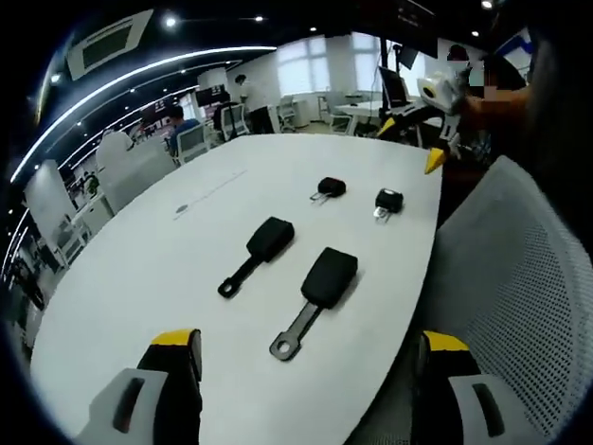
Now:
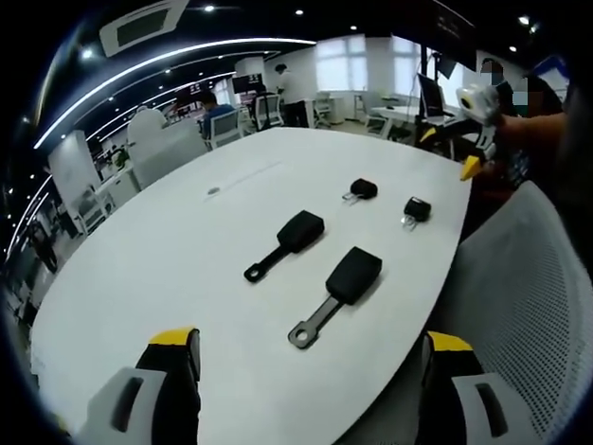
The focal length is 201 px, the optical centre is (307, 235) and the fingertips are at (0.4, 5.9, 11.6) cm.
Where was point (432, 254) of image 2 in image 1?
[409, 245]
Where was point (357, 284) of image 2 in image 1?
[334, 286]
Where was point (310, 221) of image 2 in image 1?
[278, 226]
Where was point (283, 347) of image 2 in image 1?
[266, 362]
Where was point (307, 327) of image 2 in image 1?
[288, 337]
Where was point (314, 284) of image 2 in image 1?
[290, 292]
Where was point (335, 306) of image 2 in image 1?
[315, 312]
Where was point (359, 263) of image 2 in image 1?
[333, 264]
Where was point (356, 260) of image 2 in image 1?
[330, 262]
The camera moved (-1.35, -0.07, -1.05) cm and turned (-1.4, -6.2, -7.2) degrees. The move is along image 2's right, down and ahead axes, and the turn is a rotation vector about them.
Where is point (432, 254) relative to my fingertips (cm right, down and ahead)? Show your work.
Match in image 1: (409, 245)
Lens distortion: too large to triangulate
Estimated depth ≈ 28.3 cm
Right of the camera ≈ 20.5 cm
Down from the camera ≈ 3.1 cm
From the fingertips = (right, down, depth) - fingertips = (20.5, 3.1, 28.3) - (0.4, 5.9, 11.6) = (20.1, -2.8, 16.7) cm
Would closing now pinch that exact spot? no
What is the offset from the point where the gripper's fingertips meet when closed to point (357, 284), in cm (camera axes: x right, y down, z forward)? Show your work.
Match in image 1: (334, 286)
Lens distortion: small
With the camera's turn undone = (334, 286) rotated by (1.4, 6.2, 7.2) degrees = (350, 286)
Shift in x = 350 - 357 = -7 px, too small to triangulate
Estimated depth ≈ 23.6 cm
Right of the camera ≈ 6.1 cm
Down from the camera ≈ 6.1 cm
From the fingertips = (right, down, depth) - fingertips = (6.1, 6.1, 23.6) - (0.4, 5.9, 11.6) = (5.7, 0.2, 12.0) cm
Would closing now pinch that exact spot? no
